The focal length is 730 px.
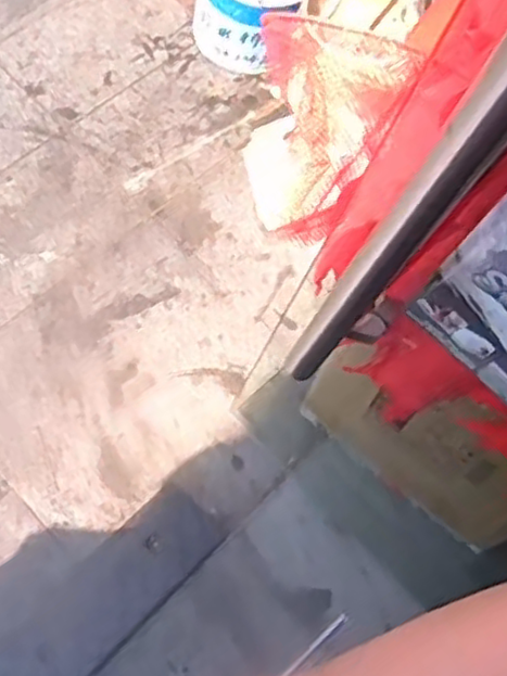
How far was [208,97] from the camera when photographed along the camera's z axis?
1.74m

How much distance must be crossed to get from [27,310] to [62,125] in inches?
18.72

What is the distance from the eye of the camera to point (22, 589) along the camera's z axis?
4.280ft

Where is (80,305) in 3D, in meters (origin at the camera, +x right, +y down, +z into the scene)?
(-0.358, -0.068, 1.494)

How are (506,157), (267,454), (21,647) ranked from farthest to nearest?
(267,454)
(21,647)
(506,157)

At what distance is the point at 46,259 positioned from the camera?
152.4 cm

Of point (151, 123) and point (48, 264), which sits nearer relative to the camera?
point (48, 264)

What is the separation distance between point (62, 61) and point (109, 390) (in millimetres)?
840

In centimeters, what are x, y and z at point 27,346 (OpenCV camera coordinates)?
(-45.6, 1.7, 145.7)

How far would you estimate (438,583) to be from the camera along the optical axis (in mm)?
1354

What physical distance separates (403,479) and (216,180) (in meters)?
0.78

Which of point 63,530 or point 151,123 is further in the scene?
point 151,123

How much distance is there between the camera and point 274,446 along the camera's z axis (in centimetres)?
143.5

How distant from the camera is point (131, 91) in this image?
67.67 inches

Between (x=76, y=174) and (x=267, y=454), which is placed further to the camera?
(x=76, y=174)

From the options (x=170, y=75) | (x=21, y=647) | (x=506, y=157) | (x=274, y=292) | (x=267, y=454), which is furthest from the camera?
(x=170, y=75)

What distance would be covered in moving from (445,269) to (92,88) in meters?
1.31

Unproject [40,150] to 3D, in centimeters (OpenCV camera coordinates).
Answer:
(-48.6, -42.8, 162.3)

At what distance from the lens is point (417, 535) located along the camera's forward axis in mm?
1384

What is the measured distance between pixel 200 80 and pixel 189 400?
81.3cm

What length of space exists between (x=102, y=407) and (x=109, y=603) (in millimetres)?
361

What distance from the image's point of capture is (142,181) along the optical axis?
1628 millimetres

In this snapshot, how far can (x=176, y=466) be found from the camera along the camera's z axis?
1417 millimetres
